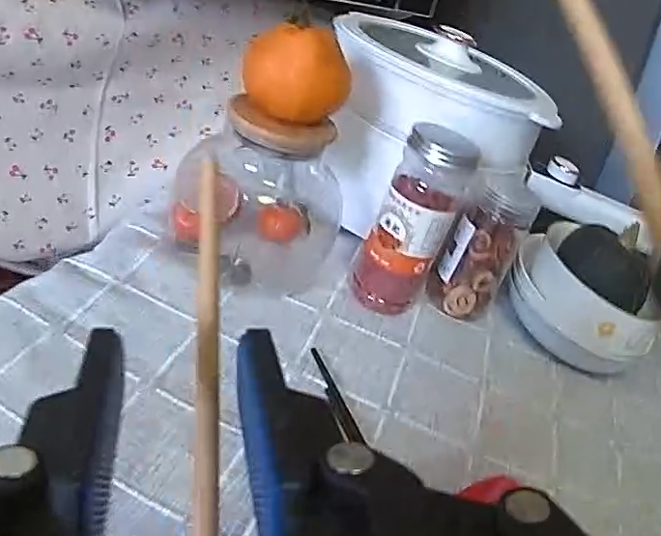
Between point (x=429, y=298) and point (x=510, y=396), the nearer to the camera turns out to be point (x=510, y=396).
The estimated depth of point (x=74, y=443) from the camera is 81 millimeters.
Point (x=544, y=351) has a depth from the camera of 522 millimeters.
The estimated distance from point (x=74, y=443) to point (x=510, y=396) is 425 millimeters.
